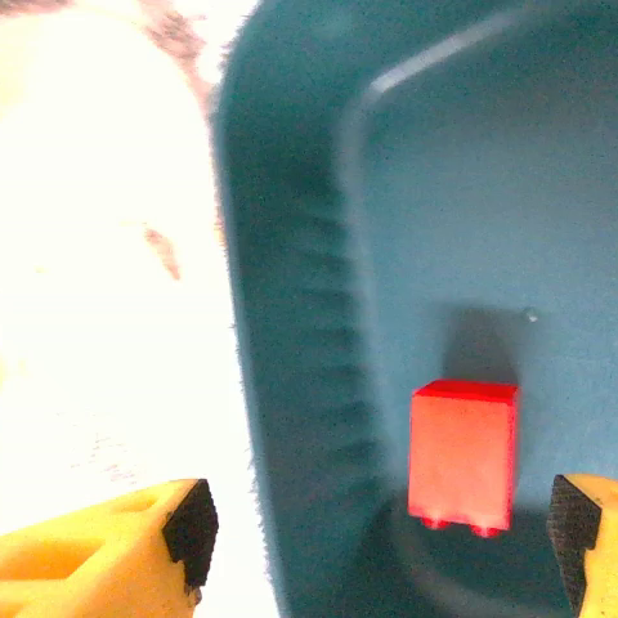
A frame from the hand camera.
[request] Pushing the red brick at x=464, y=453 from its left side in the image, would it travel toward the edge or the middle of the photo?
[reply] The edge.
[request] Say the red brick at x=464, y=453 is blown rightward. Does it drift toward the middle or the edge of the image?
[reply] The edge.
